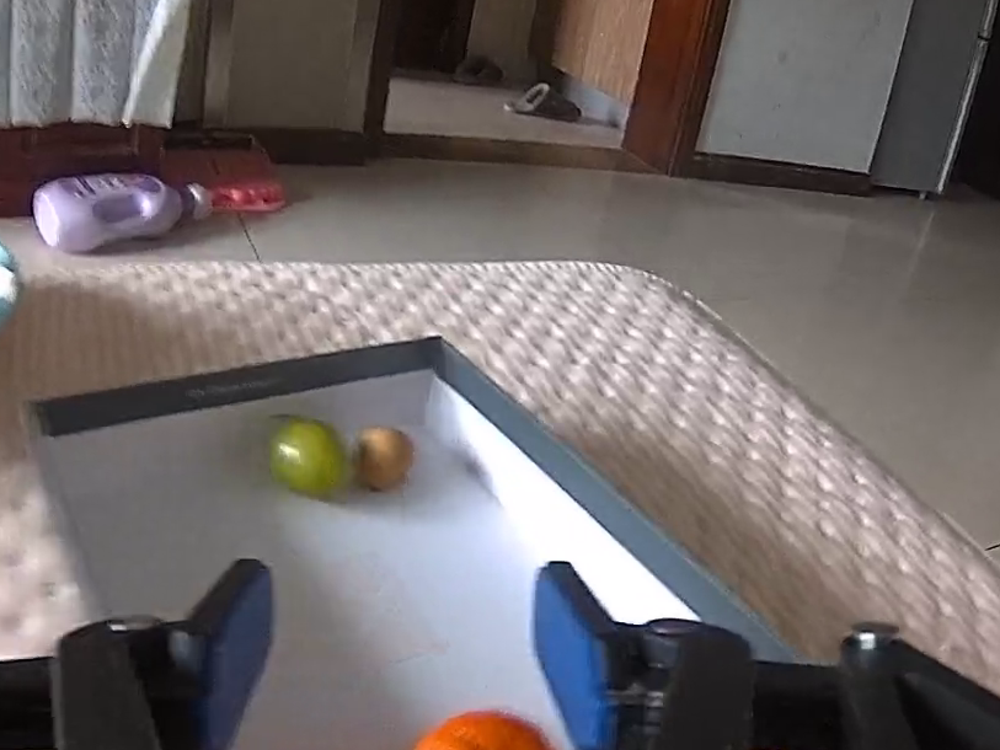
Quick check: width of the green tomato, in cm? 2.9 cm
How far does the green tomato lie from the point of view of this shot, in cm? 33.4 cm
